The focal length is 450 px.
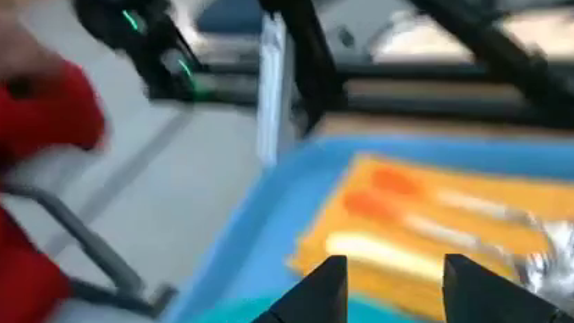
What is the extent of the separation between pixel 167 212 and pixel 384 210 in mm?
1656

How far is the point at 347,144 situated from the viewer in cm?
37.9

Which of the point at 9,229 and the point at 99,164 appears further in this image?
the point at 99,164

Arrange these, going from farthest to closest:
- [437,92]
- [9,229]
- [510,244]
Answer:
1. [9,229]
2. [437,92]
3. [510,244]

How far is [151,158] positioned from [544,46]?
6.654 feet

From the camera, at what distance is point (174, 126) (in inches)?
93.62

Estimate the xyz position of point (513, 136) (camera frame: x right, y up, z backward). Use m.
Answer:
(0.178, 0.020, -0.334)

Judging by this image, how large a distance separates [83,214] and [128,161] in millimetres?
326

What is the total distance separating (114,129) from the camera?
2.601 metres

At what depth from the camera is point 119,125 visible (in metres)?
2.615

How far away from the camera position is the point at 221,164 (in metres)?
1.972

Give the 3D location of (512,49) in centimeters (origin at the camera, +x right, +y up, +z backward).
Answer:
(16.0, 8.1, -30.6)

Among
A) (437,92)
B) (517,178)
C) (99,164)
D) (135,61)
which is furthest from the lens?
(99,164)

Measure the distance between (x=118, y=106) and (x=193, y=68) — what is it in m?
2.372

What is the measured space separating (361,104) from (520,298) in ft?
1.182

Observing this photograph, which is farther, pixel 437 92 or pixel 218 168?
pixel 218 168

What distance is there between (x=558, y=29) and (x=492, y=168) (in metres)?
0.200

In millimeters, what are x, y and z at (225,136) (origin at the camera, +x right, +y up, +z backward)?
(-272, 110, -2122)

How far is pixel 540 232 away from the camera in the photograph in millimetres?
261

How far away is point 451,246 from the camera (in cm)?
28.2

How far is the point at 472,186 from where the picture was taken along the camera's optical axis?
0.309 meters

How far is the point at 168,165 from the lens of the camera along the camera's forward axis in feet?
6.963

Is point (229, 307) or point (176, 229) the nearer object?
point (229, 307)
